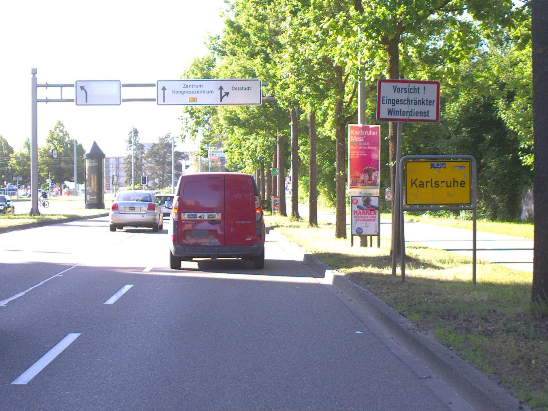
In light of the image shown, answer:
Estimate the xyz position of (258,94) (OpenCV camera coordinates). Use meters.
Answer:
(-0.76, -5.23, 55.75)

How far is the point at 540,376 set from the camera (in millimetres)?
8299

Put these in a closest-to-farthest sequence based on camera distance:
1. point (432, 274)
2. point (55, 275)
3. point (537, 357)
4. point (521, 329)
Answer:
point (537, 357)
point (521, 329)
point (432, 274)
point (55, 275)

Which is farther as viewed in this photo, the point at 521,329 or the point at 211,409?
the point at 521,329

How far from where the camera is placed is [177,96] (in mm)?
55609

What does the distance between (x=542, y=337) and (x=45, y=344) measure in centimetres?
460

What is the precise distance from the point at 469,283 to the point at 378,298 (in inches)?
92.0

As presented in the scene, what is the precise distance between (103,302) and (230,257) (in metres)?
5.73

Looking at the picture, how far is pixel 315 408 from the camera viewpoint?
802cm

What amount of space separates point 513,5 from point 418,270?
180 inches

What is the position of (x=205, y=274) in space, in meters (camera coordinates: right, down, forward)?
(-1.16, 1.16, 19.96)

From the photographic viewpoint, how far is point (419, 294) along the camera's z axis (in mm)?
14238

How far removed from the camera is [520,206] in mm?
54242

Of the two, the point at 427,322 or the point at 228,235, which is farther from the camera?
the point at 228,235

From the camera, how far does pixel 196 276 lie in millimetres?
19817

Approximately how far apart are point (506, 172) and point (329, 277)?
1330 inches

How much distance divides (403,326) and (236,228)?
29.9 ft

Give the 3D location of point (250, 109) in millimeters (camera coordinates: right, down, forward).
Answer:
(-1161, -4731, 58179)

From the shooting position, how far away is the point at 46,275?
1957cm

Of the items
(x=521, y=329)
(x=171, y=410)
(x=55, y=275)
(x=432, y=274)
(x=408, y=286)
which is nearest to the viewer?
(x=171, y=410)

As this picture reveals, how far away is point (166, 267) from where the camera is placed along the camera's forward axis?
21779mm

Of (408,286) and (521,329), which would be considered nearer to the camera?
(521,329)

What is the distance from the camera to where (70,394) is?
8514mm
